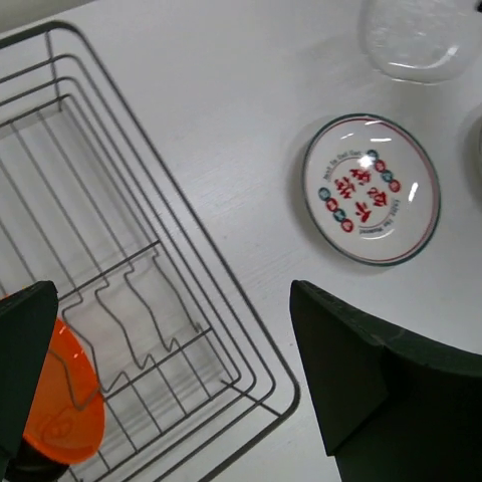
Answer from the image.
what sideways move puts the gripper in line with the orange plate at (65, 424)?
A) right 0.089 m
B) left 0.089 m
Answer: B) left 0.089 m
what sideways move puts the gripper in line with the rack at (14, 173)?
A) left 0.179 m
B) right 0.179 m
Answer: A) left 0.179 m
Estimate the camera's range to the orange plate at (65, 424).
A) 0.307 m
B) 0.907 m
C) 0.632 m
D) 0.441 m
Answer: A) 0.307 m
how far ahead of the gripper tips is the rack at (14, 173) along its axis
A) 0.248 m
B) 0.134 m
Answer: A) 0.248 m
